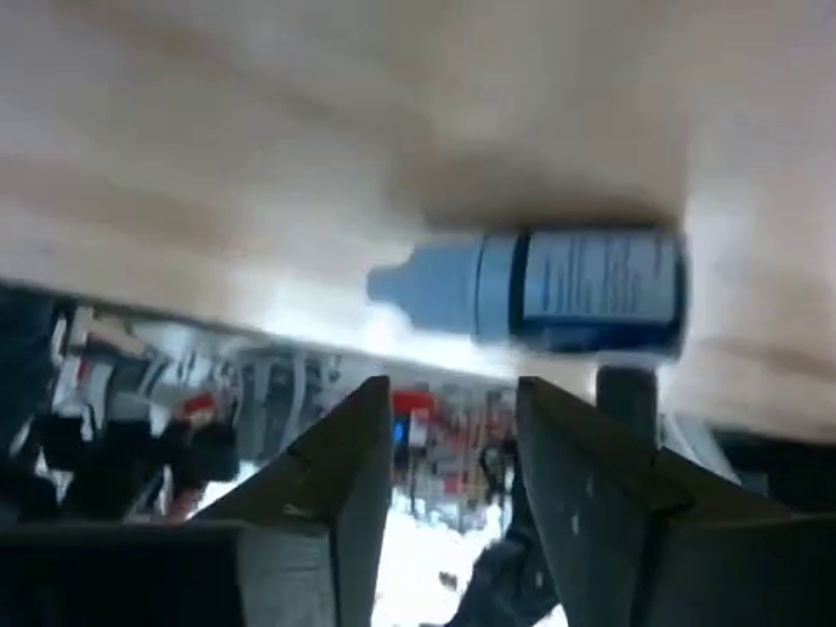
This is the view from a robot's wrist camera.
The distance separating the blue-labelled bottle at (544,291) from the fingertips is 37 mm.
